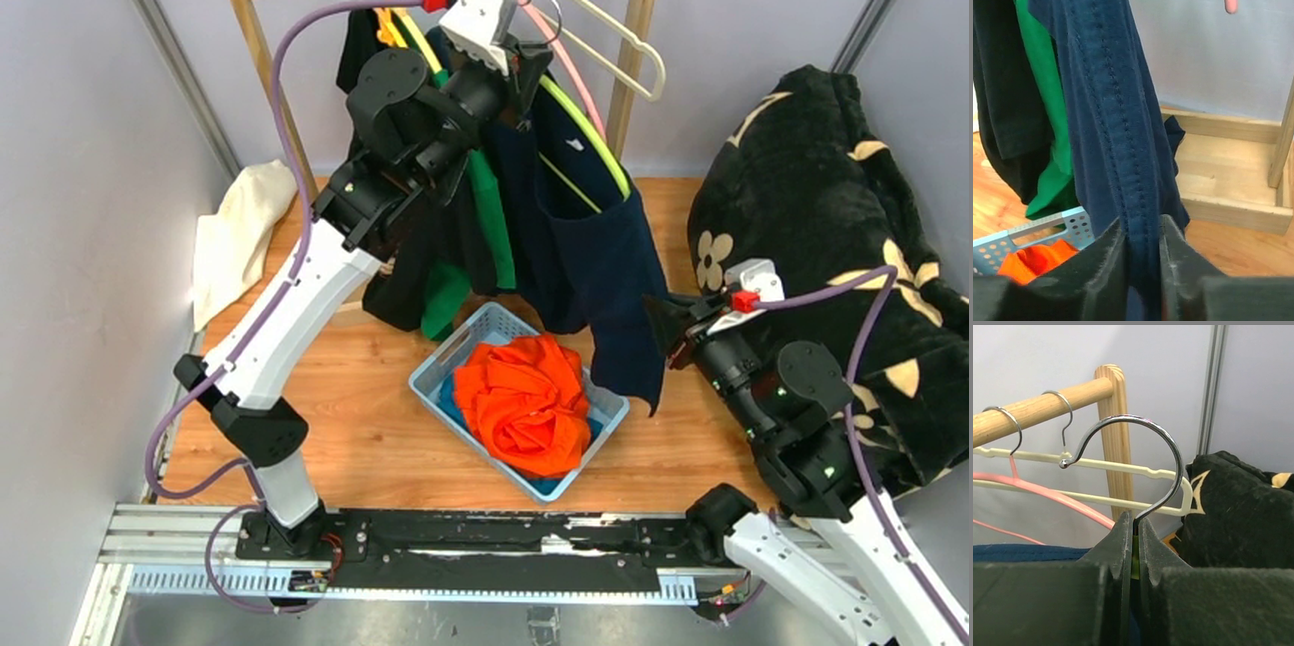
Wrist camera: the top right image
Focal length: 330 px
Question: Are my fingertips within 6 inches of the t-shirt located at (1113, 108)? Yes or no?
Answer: Yes.

